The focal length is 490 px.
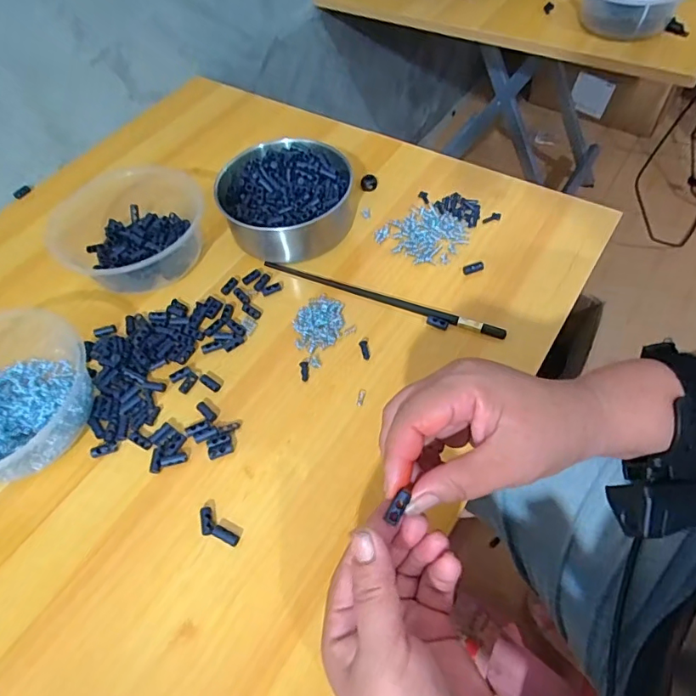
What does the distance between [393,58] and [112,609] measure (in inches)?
40.75

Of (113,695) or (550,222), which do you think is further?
(550,222)

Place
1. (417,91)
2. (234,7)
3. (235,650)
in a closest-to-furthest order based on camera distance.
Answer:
(235,650) < (234,7) < (417,91)

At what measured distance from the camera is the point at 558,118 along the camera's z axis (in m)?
1.153

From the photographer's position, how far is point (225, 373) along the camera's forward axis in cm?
40.7

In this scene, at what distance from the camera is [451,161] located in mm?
527

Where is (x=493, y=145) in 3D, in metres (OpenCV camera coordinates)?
(0.350, -0.488, 1.181)

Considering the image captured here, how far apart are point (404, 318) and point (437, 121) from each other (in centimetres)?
98.7

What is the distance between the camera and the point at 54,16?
1.603ft

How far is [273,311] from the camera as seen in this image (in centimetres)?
43.8

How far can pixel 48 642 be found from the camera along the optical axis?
31.5cm

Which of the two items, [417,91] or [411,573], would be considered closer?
[411,573]

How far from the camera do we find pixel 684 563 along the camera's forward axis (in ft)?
1.168

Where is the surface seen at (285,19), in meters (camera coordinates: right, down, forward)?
(-0.093, -0.485, 0.722)

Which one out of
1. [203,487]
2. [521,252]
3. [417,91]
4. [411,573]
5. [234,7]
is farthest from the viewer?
[417,91]

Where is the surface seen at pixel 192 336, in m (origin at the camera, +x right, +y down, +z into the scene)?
(-0.134, -0.010, 0.427)

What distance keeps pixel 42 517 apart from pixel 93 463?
0.156ft

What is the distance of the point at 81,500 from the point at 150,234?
0.838 feet

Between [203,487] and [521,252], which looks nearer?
[203,487]

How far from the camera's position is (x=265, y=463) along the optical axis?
365 millimetres

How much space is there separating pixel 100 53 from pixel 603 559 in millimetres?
696

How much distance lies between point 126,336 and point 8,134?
276 millimetres

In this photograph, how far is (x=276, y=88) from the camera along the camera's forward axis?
77.7 centimetres
